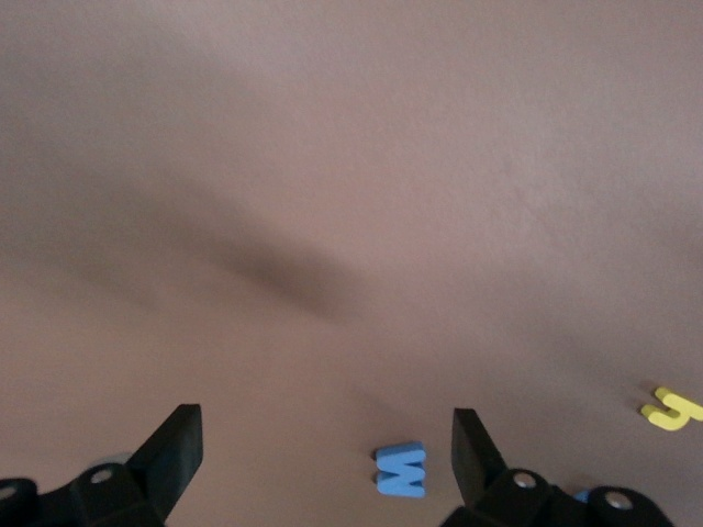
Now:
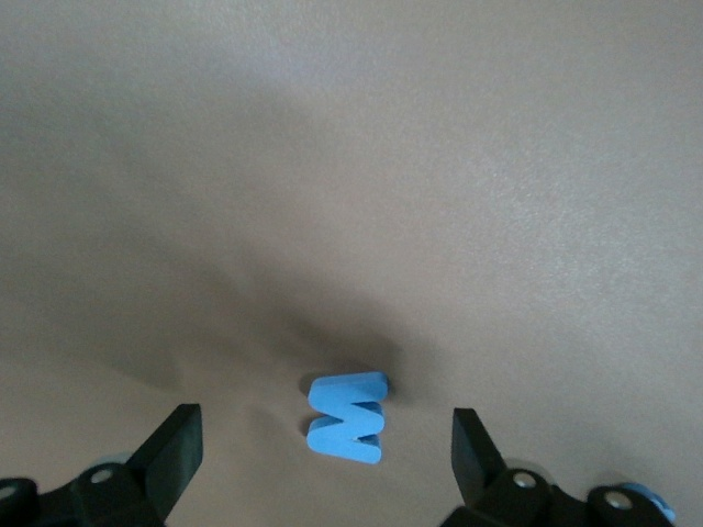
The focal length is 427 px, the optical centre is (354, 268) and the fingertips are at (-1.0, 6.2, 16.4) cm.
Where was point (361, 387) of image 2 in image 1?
[408, 454]
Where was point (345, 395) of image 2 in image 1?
[399, 460]
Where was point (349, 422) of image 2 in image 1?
[403, 475]
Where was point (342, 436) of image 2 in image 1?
[399, 483]
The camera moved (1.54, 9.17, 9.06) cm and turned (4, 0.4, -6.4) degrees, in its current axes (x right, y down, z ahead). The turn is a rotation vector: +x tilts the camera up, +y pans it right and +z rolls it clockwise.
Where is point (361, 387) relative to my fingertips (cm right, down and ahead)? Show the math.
In image 1: (408, 454)
Lens distortion: small
Without the rotation = (408, 454) rotated by (-4, -0.4, 6.4) degrees = (383, 495)
Shift in y = 495 − 387 = 108 px
Pixels from centre = 495 − 268 = 227 px
Depth = (focal length × move down − pixels from centre × move ahead) ÷ shift = (427 × 9.17 − 227 × 9.06) ÷ 108 = (3915.59 − 2056.62) ÷ 108 = 1858.97 ÷ 108 = 17.2 cm
Right of the camera = (x − centre x) × depth ÷ focal length = (361 − 354) × 17.2 ÷ 427 = 0.3 cm
Down from the camera = (y − centre y) × depth ÷ focal length = (387 − 268) × 17.2 ÷ 427 = 4.8 cm
From the fingertips = (right, down, depth) − fingertips = (0.3, 4.8, 17.2) − (-1.0, 6.2, 16.4) = (1.3, -1.4, 0.8) cm
Between the fingers? maybe
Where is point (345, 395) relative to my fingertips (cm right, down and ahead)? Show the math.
In image 1: (399, 460)
Lens distortion: small
Without the rotation = (399, 460) rotated by (-4, -0.4, 6.4) degrees = (373, 501)
Shift in y = 501 − 395 = 106 px
Pixels from centre = 501 − 268 = 233 px
Depth = (focal length × move down − pixels from centre × move ahead) ÷ shift = (427 × 9.17 − 233 × 9.06) ÷ 106 = (3915.59 − 2110.98) ÷ 106 = 1804.61 ÷ 106 = 17.0 cm
Right of the camera = (x − centre x) × depth ÷ focal length = (345 − 354) × 17.0 ÷ 427 = -0.4 cm
Down from the camera = (y − centre y) × depth ÷ focal length = (395 − 268) × 17.0 ÷ 427 = 5.1 cm
From the fingertips = (right, down, depth) − fingertips = (-0.4, 5.1, 17.0) − (-1.0, 6.2, 16.4) = (0.6, -1.1, 0.6) cm
Between the fingers? maybe
